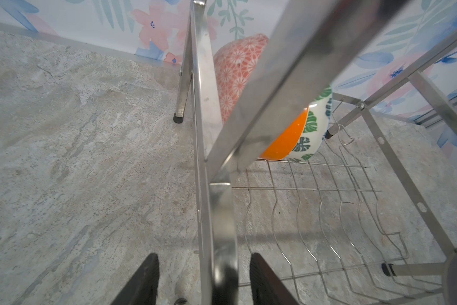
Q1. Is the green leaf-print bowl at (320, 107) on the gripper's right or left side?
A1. right

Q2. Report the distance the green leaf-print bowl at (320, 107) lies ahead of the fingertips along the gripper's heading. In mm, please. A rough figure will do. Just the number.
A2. 94

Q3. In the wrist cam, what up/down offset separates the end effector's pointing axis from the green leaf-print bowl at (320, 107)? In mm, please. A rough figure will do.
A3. up by 56

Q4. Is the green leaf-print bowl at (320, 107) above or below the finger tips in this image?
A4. above

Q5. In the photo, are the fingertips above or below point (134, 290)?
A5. above

